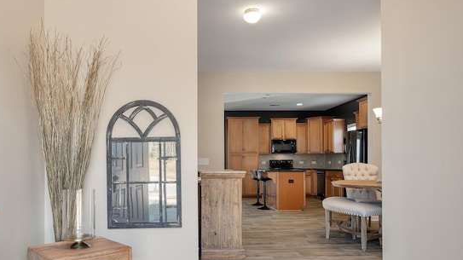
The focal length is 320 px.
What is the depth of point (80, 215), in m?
1.722
